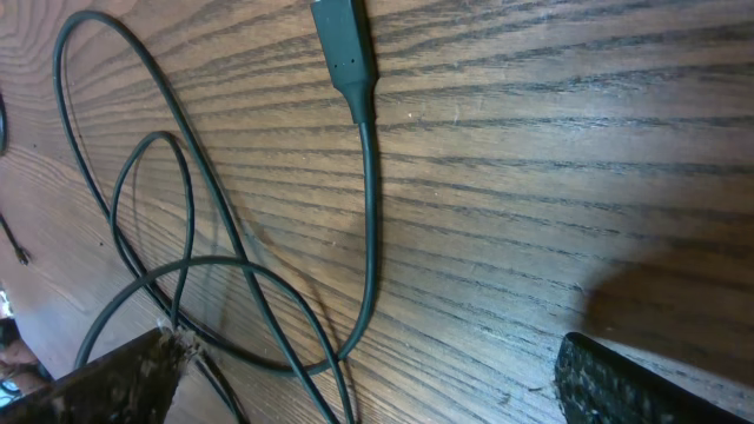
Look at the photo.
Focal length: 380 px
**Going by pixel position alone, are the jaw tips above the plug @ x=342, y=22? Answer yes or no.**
No.

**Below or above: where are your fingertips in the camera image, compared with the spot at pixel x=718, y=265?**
The fingertips appear below the spot at pixel x=718, y=265 in the camera image.

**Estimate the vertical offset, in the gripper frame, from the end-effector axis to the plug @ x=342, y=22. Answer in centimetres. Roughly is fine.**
You'd move 7 centimetres up.

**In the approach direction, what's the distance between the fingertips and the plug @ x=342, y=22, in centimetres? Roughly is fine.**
5 centimetres or so.

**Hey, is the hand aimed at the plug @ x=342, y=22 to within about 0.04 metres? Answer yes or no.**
No.

